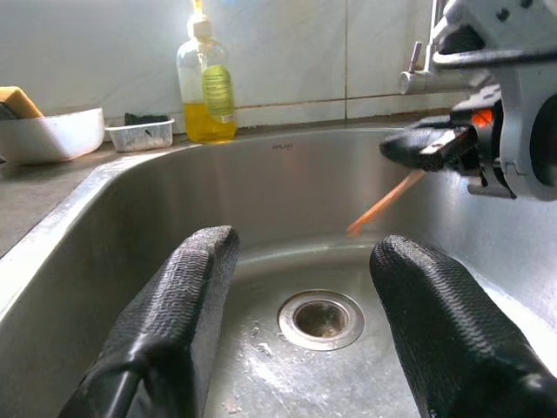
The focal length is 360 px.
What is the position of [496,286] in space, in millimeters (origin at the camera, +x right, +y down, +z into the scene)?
(259, 95, 436)

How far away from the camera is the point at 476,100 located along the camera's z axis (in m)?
0.21

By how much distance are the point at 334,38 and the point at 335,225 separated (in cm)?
27.8

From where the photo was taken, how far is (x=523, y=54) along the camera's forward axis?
16.2 centimetres

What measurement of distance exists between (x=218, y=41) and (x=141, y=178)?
231 millimetres

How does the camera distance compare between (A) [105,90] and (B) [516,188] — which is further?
(A) [105,90]

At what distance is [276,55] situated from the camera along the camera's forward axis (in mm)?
524

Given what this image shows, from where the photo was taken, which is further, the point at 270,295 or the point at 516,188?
the point at 270,295

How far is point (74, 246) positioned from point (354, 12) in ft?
1.60

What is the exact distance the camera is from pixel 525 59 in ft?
0.52

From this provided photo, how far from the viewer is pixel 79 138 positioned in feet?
1.38

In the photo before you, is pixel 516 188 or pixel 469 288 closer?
pixel 469 288

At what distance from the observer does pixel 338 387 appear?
14.34 inches

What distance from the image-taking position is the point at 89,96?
488mm

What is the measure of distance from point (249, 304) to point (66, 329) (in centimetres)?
29.3

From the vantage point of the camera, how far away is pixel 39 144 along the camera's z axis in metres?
0.40

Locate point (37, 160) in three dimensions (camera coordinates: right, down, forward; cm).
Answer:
(-27.5, -5.4, 40.7)
